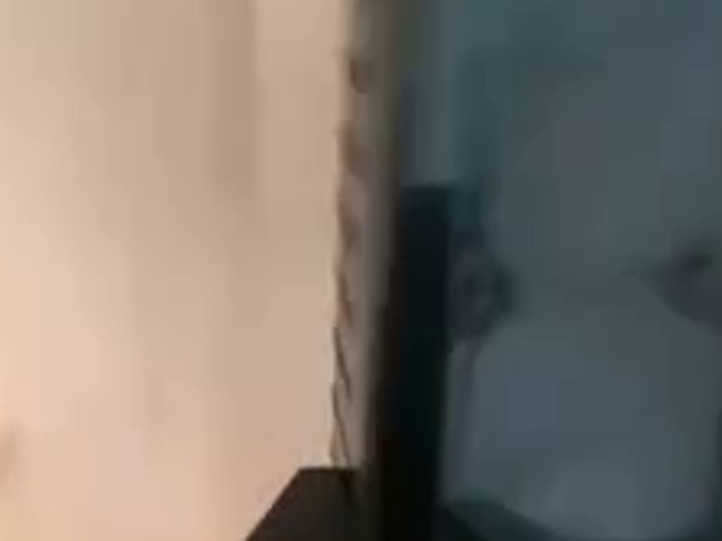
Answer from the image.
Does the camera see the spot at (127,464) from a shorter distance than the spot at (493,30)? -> no
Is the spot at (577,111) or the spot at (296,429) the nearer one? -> the spot at (577,111)
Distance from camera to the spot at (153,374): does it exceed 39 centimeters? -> no
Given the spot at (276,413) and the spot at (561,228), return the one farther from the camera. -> the spot at (276,413)
